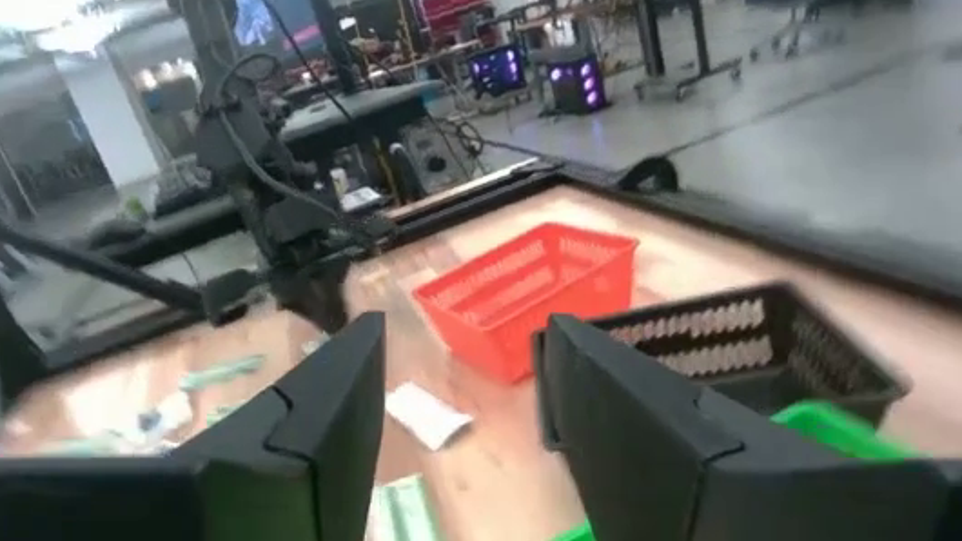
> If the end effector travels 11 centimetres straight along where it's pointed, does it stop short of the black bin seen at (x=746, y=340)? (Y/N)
Y
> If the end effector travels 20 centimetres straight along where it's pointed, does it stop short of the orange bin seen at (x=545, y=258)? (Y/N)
Y
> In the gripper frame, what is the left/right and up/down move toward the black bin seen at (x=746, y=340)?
Shift 19.0 centimetres to the right and 12.9 centimetres down.
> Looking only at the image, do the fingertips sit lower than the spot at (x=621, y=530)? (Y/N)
N.
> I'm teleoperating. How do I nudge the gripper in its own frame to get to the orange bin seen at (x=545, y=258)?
The fingertips will meet the orange bin seen at (x=545, y=258) after a gripper-frame move of 10.6 centimetres to the right, 15.4 centimetres down and 40.1 centimetres forward.
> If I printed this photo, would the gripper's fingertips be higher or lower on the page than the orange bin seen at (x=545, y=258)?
In the photo, the gripper's fingertips appear lower than the orange bin seen at (x=545, y=258).
